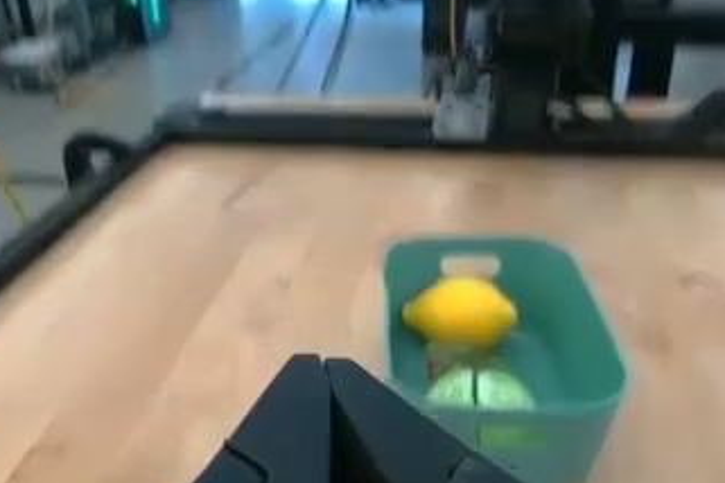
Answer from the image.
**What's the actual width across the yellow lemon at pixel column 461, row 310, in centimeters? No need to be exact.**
approximately 4 centimeters

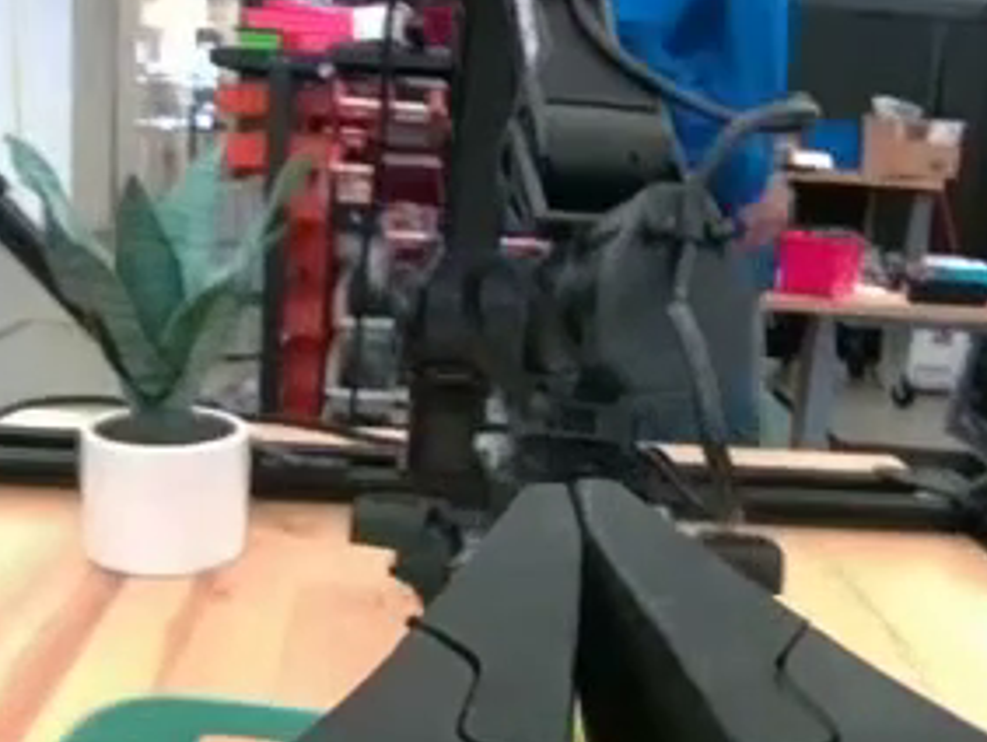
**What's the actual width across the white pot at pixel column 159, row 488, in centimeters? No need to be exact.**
approximately 9 centimeters

